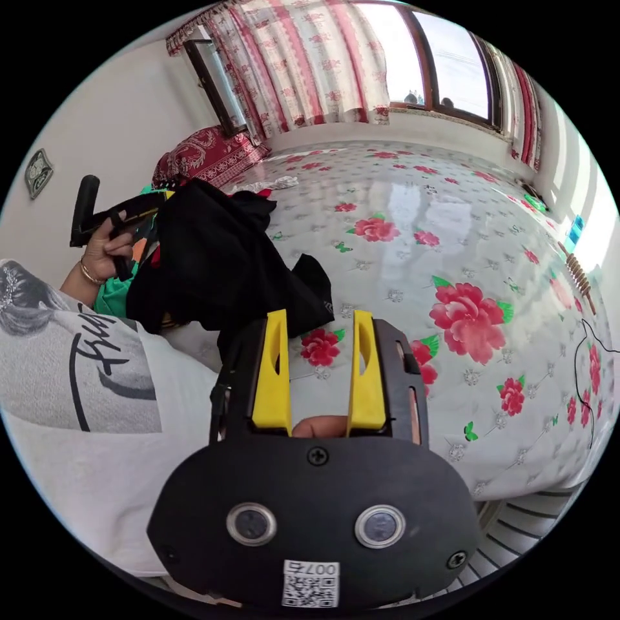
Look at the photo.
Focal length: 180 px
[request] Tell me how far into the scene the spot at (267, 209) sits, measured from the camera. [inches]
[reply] 31.9 in.
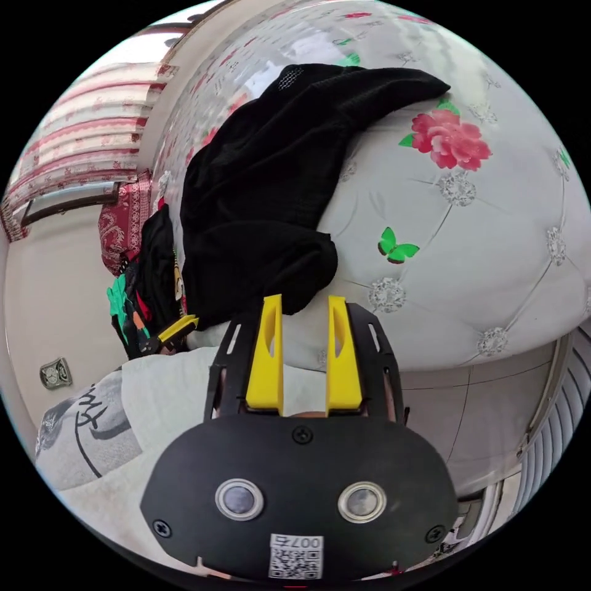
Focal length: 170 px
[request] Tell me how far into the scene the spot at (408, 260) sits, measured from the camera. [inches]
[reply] 6.4 in.
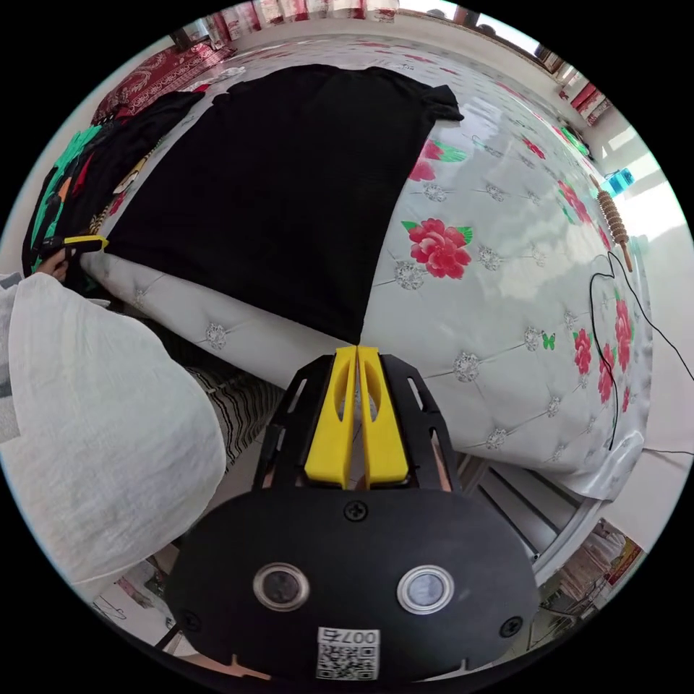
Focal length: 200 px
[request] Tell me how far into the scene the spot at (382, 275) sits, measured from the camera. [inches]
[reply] 10.1 in.
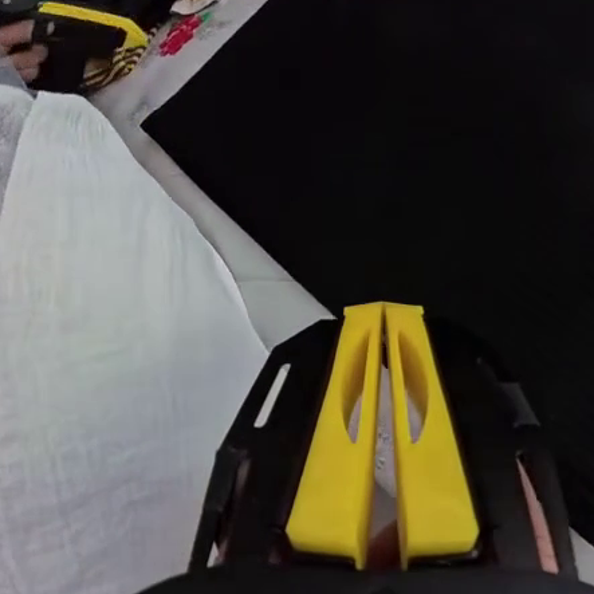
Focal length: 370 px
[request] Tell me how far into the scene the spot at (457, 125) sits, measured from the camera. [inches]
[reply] 11.6 in.
